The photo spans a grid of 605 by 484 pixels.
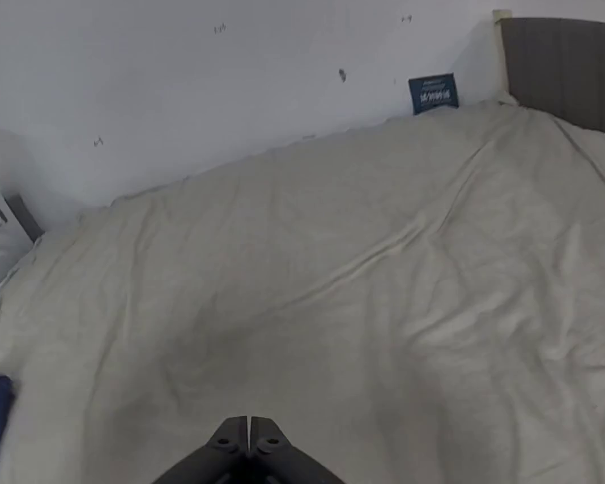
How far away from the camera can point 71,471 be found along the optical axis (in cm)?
23.4

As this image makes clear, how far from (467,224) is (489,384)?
0.245 m

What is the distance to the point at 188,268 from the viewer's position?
523 mm

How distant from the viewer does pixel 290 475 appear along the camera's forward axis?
0.066 m

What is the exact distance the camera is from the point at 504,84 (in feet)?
3.099

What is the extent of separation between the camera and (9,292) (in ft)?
2.352

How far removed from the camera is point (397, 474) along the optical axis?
0.206 metres

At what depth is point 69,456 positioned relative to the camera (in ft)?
0.825

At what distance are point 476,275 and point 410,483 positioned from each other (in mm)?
247

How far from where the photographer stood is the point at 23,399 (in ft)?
1.104

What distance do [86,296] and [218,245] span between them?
0.988 ft

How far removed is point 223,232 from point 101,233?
1.647ft

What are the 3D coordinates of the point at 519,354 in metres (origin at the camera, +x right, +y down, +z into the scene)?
(0.218, 0.100, 0.260)

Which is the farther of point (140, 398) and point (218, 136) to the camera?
point (218, 136)

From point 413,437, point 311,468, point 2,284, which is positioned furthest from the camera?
point 2,284

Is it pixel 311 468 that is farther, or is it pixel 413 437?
pixel 413 437

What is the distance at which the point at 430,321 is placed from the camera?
1.065 ft

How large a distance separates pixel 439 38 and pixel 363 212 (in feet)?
2.820

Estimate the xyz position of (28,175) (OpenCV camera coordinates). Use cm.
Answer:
(-129.7, -37.5, 115.2)

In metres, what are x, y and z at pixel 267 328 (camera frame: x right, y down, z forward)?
(-0.041, 0.103, 0.373)

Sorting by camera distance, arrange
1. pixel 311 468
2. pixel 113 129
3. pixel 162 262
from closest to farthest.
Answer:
1. pixel 311 468
2. pixel 162 262
3. pixel 113 129

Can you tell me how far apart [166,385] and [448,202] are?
48.0 cm

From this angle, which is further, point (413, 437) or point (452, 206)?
point (452, 206)
